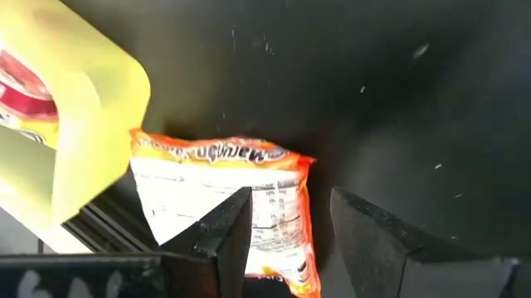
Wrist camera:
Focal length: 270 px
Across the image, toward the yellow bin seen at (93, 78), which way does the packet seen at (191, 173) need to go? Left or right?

Left

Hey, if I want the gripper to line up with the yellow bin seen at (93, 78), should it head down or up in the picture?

Up

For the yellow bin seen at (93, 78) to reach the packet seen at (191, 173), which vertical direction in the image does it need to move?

Down

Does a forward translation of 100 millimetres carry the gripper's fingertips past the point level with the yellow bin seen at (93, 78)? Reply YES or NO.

YES

